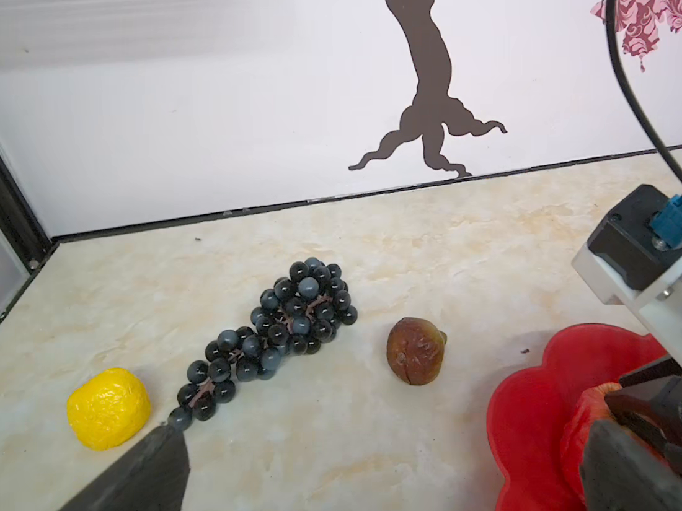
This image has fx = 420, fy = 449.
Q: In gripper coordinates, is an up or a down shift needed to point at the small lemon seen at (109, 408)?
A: Move down.
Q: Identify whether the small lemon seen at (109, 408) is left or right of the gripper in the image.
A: Left for the small lemon seen at (109, 408).
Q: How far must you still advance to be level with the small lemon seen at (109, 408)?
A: Approximately 15.4 centimeters.
